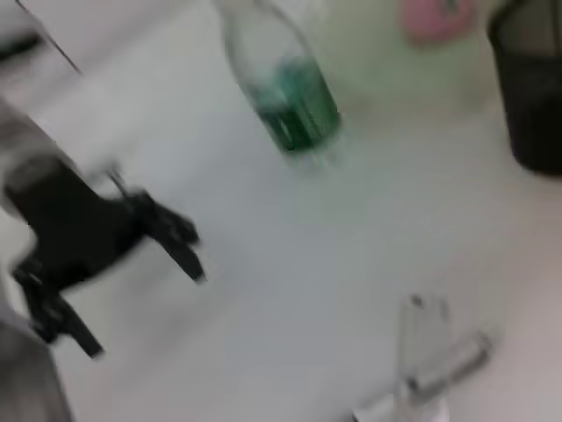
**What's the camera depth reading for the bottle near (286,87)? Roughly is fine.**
390mm

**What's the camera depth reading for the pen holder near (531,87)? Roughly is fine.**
304mm

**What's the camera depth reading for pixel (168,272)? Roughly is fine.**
452mm

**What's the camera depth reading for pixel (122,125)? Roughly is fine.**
676mm

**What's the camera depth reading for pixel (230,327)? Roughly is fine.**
385mm

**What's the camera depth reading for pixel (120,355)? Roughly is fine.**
413mm

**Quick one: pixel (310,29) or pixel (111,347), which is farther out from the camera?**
Pixel (310,29)

